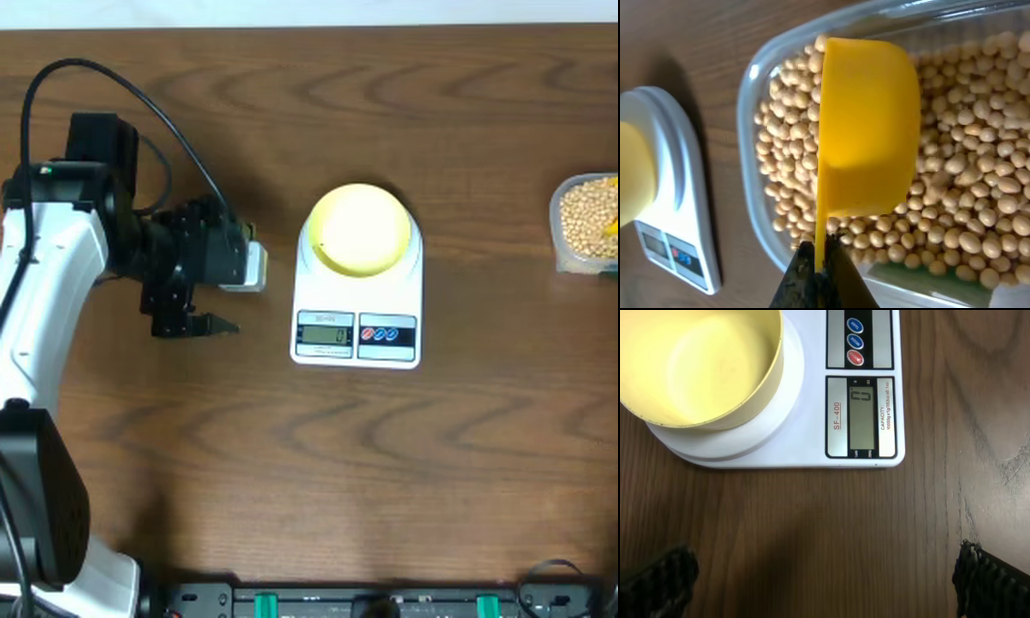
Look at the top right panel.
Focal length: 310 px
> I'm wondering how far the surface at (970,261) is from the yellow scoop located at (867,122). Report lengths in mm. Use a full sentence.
The estimated distance from the surface at (970,261) to the yellow scoop located at (867,122) is 73 mm.
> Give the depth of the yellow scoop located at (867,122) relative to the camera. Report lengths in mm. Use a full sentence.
From where the picture was taken, the yellow scoop located at (867,122) is about 94 mm away.
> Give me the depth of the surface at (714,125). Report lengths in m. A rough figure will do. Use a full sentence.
The range from the camera to the surface at (714,125) is 0.29 m.
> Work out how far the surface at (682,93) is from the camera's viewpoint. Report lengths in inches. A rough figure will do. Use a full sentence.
The camera sees the surface at (682,93) at a depth of 12 in.
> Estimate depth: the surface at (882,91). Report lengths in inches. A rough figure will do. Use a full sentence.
The surface at (882,91) lies at roughly 4 in from the camera.
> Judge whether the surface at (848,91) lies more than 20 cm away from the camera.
no
